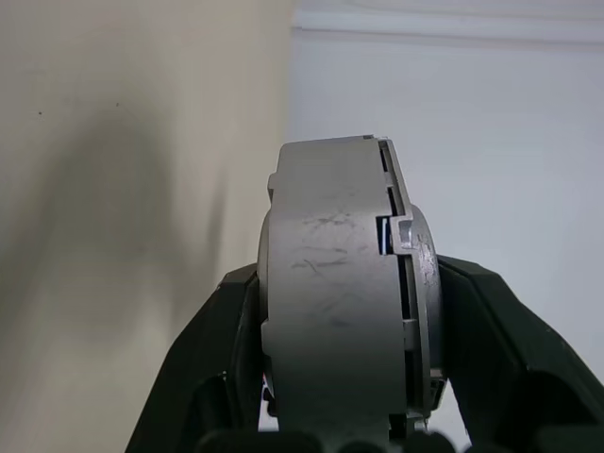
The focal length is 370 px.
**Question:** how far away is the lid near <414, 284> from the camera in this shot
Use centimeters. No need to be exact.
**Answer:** 8 centimeters

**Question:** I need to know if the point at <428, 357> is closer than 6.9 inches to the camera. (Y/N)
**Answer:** Y

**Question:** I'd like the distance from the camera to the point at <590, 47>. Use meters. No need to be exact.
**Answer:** 0.79 meters

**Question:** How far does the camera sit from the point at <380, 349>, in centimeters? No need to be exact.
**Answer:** 7 centimeters

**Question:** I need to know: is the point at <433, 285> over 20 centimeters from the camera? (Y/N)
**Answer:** N

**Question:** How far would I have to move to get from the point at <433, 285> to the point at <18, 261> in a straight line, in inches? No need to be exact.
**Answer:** 4 inches

